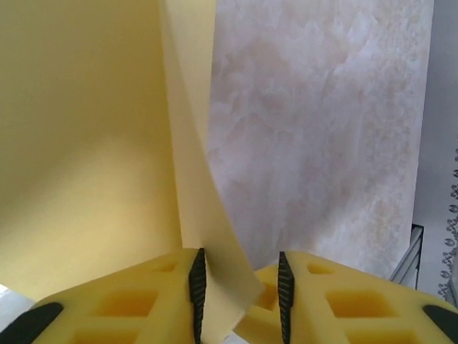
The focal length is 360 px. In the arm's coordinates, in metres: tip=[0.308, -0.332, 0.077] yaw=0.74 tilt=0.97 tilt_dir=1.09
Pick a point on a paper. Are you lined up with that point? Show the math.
Paper: pixel (66, 187)
Going straight down, the gripper lands at: (224, 260)
Gap right in the image ≈ -0.014 m
Gap up in the image ≈ 0.013 m
Image right, in the arm's axes = (cos(yaw), sin(yaw)) = (cos(0.74), sin(0.74)) = (0.738, 0.674)
Image up, in the arm's axes = (-sin(yaw), cos(yaw)) = (-0.674, 0.738)
Move = gap right × image right + gap up × image up = -0.014 × (0.738, 0.674) + 0.013 × (-0.674, 0.738) = (-0.019, 0.000) m
Target = tip + move = (0.308, -0.332) + (-0.019, 0.000) = (0.289, -0.332) m
Distance to move = √((-0.019)² + 0.000²) = 0.019 m
Lined up (within 0.02 m)? 0.019 < 0.02, so yes
